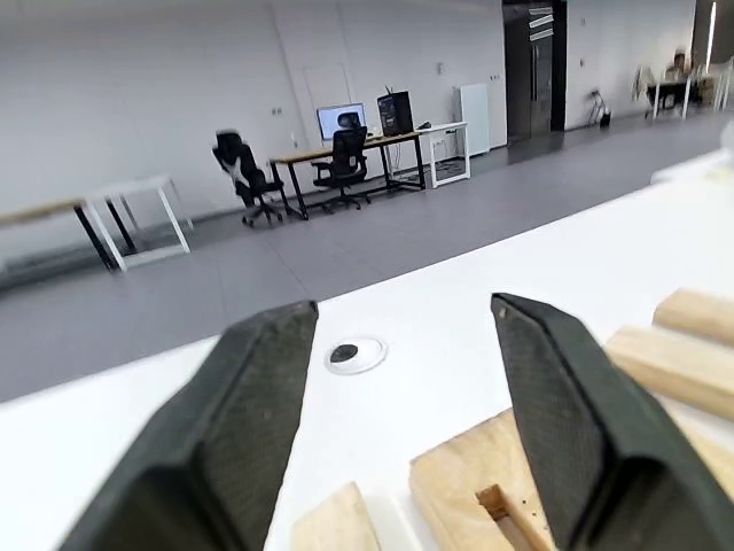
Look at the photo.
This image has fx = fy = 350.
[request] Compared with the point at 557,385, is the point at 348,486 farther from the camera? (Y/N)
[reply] Y
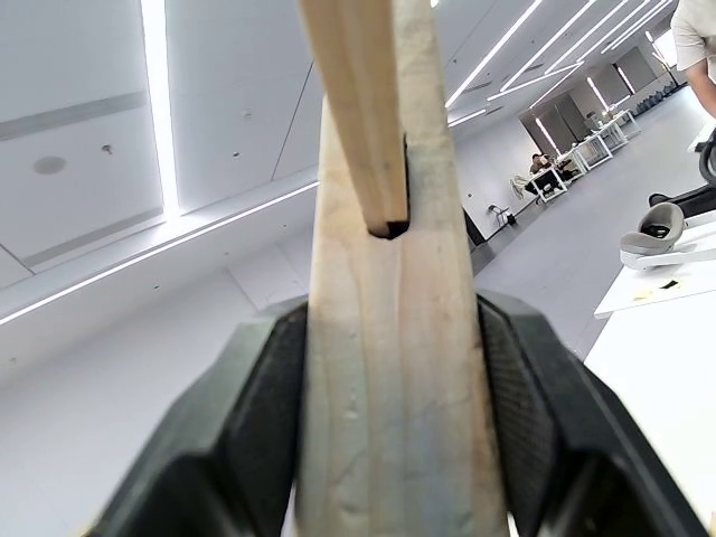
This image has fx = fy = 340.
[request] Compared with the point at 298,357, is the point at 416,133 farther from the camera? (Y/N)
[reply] Y
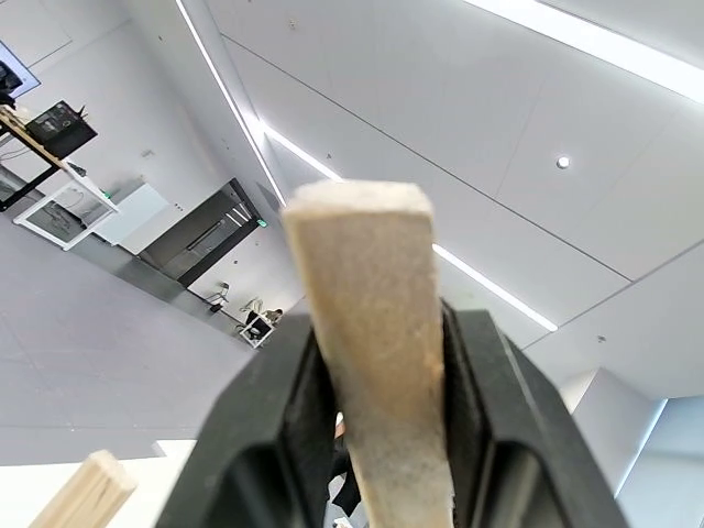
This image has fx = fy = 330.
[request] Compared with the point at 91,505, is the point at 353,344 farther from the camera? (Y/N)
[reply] N
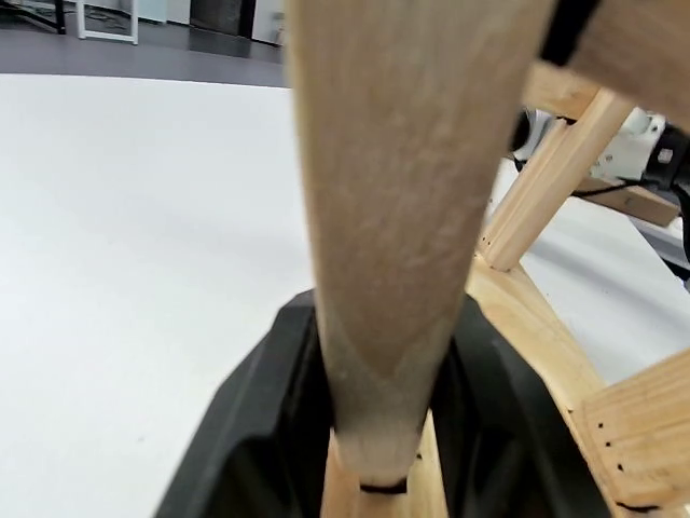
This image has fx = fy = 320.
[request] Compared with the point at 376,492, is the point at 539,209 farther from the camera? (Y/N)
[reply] Y
